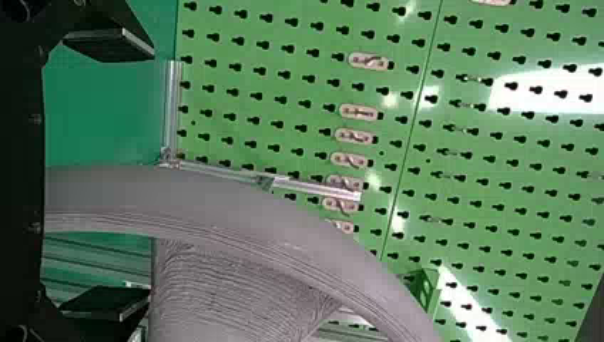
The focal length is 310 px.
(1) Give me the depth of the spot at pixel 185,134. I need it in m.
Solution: 0.660 meters.
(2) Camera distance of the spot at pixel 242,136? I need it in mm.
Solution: 645 millimeters.
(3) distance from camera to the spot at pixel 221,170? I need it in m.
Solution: 0.643 meters.
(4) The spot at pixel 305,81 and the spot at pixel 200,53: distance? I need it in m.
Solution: 0.218 meters.
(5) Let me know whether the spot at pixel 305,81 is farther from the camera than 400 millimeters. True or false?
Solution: True.
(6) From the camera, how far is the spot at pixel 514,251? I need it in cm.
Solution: 68.3 centimeters.
